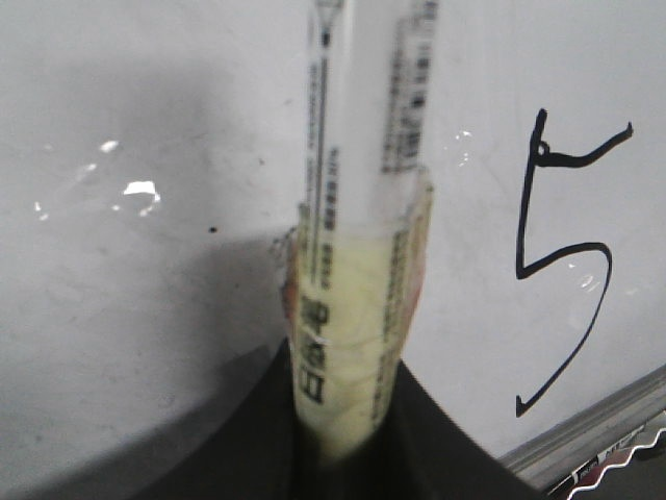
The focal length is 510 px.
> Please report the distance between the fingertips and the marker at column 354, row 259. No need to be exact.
approximately 58 millimetres
